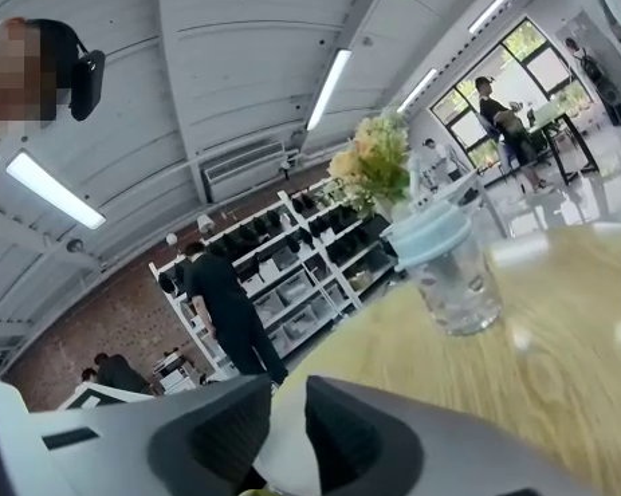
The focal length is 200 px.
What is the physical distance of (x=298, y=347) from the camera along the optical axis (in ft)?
8.063

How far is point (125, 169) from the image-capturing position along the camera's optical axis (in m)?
1.726

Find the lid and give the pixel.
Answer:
(289,468)

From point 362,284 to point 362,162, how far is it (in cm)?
274.9

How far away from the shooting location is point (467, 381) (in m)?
0.144

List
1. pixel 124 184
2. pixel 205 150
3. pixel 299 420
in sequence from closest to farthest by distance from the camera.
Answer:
pixel 299 420, pixel 124 184, pixel 205 150

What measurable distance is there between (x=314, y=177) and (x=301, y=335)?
2.967 metres

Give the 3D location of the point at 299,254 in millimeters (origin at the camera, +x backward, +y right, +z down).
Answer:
(-2744, -145, 80)

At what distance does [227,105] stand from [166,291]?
2.312m

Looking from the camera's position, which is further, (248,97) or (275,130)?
(275,130)

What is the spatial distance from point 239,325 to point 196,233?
77.51 inches

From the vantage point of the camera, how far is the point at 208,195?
2.979 m

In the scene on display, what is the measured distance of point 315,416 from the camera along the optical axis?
62 mm

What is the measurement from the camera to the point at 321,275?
276.9 centimetres

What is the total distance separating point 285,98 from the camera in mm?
2511

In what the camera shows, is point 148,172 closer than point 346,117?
Yes

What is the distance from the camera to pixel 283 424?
228mm

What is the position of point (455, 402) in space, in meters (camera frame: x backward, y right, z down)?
(-0.131, 0.137, 0.136)
